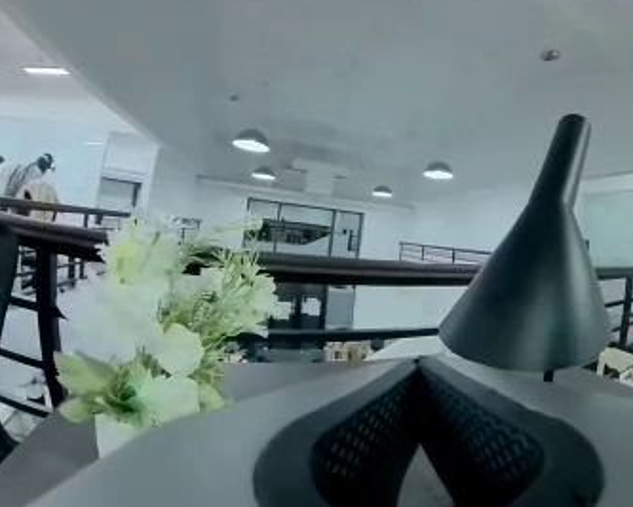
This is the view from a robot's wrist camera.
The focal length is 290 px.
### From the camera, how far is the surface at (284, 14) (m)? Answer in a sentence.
I'd estimate 2.72 m.

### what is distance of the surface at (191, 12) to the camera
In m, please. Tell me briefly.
About 2.72 m from the camera.

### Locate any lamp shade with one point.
(533, 283)

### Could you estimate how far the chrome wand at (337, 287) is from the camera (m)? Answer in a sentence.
The camera can't see the chrome wand from here.

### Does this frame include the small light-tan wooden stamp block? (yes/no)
No.

